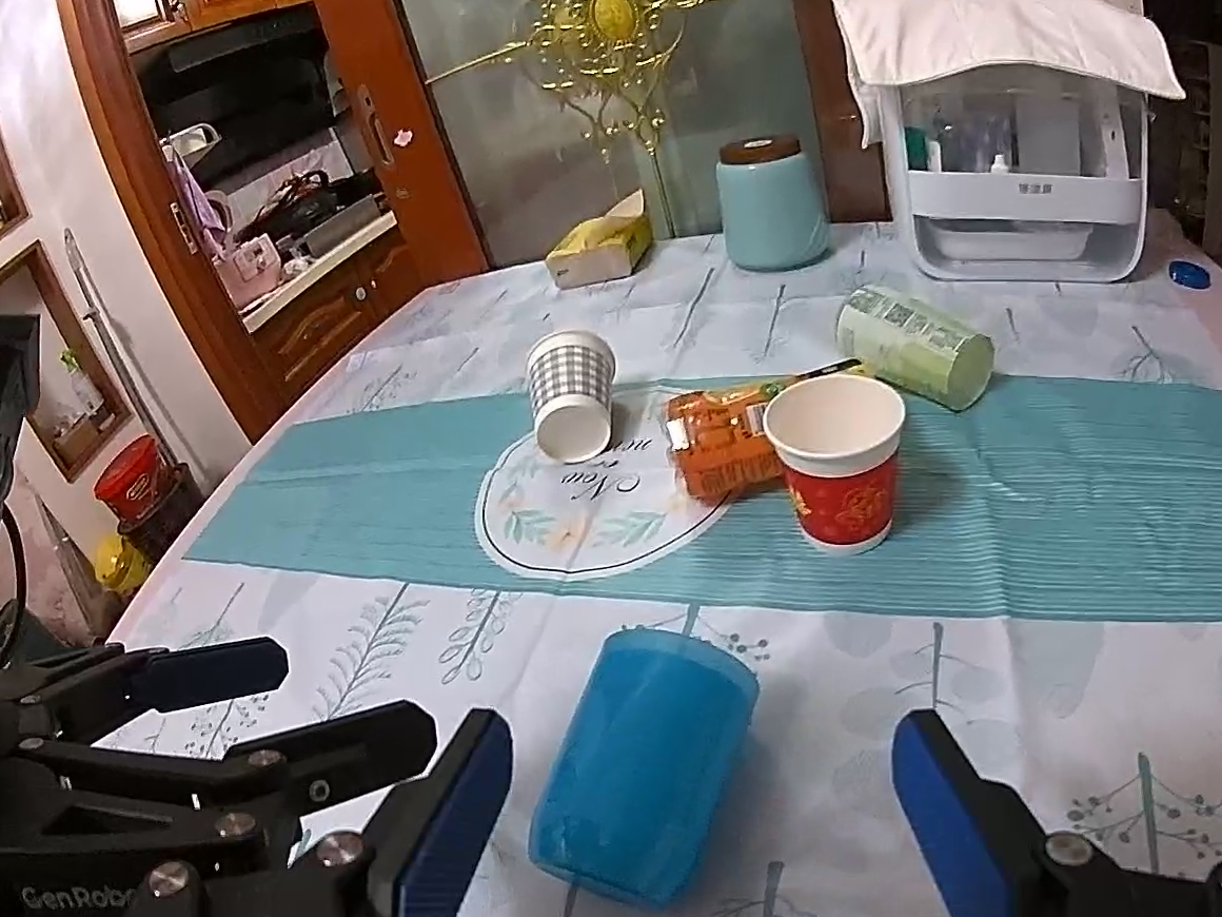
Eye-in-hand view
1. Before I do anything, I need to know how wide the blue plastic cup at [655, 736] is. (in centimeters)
roughly 6.4 cm
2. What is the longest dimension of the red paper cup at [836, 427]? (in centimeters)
roughly 9.2 cm
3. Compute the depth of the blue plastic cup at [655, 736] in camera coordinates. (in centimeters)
roughly 22.9 cm
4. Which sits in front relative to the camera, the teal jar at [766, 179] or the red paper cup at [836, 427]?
the red paper cup
